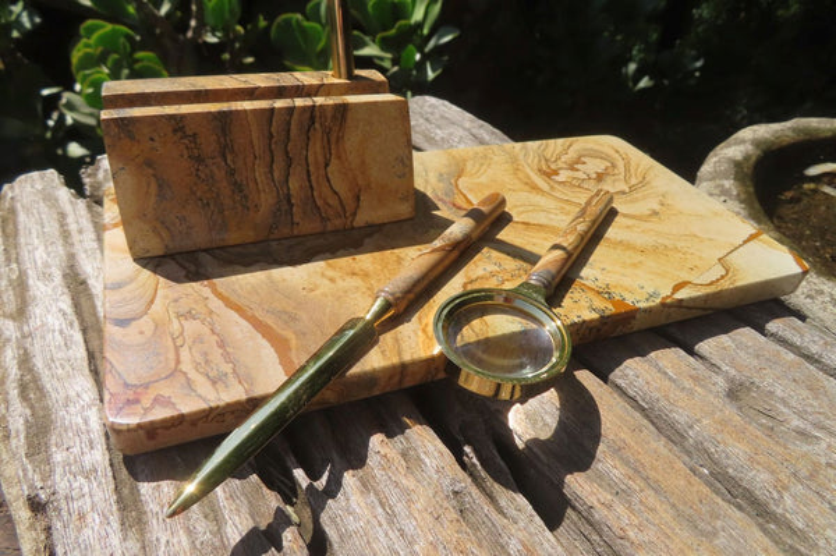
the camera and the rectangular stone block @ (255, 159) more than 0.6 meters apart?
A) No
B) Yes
A
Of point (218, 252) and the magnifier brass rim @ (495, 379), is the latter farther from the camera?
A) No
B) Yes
A
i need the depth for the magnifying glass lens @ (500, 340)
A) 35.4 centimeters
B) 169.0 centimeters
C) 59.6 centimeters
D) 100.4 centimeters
A
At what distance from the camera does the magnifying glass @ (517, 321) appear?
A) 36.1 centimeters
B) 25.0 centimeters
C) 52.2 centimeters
A
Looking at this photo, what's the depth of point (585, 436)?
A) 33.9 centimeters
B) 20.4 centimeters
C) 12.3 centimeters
A
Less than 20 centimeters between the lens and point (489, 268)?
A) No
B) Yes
A
